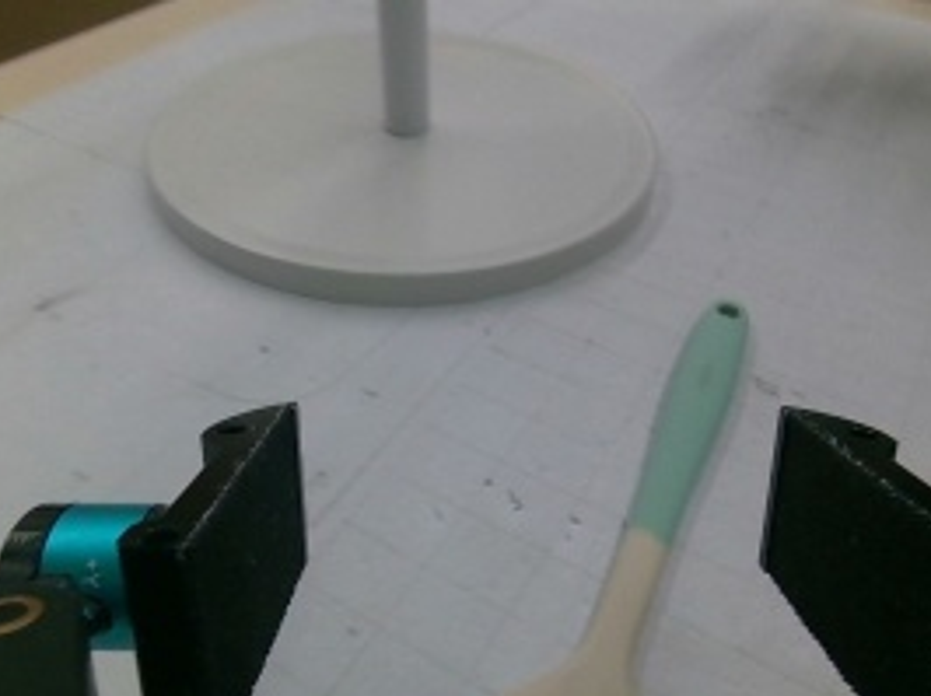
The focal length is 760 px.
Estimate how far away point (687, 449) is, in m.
0.22
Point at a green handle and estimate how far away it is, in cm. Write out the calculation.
Pixel: (705, 368)
Edge pixels: (660, 408), (716, 430)
Size in pixels = √((716 − 660)² + (430 − 408)²) = 60 px
Physical size ≈ 1.7 cm
Depth = focal length × physical size ÷ size in pixels = 760 × 1.7 ÷ 60 = 21.5 cm
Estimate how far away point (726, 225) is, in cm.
29.9
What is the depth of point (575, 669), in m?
0.17
